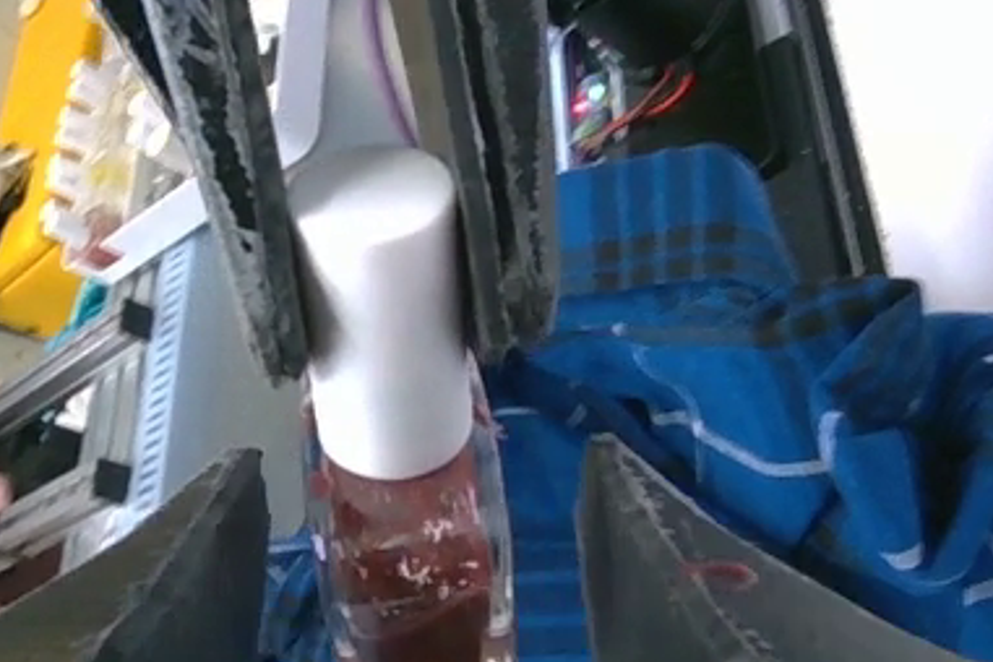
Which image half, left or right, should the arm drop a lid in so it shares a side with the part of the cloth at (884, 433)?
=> Right.
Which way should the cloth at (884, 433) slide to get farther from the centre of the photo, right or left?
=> Right.
